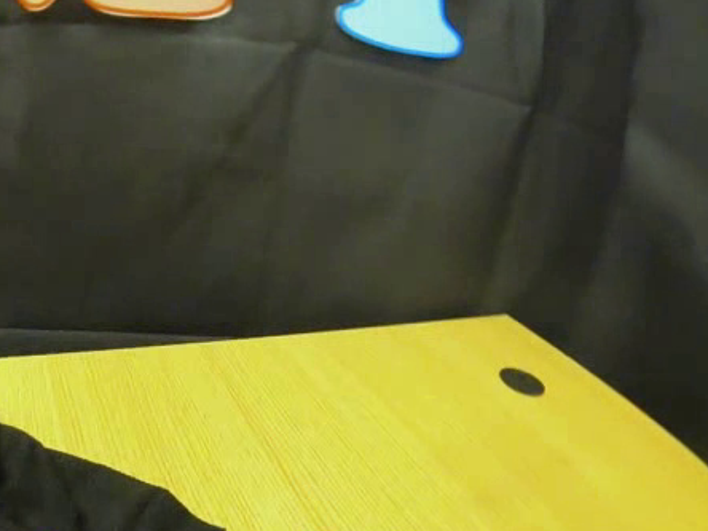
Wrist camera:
[INFO] closest to lens, the surface at (166,429) or the surface at (230,298): The surface at (166,429).
[INFO] the surface at (389,26) depth estimate: 494 millimeters.
[INFO] excess range of the surface at (396,235) relative to the surface at (474,399): 140 millimeters.
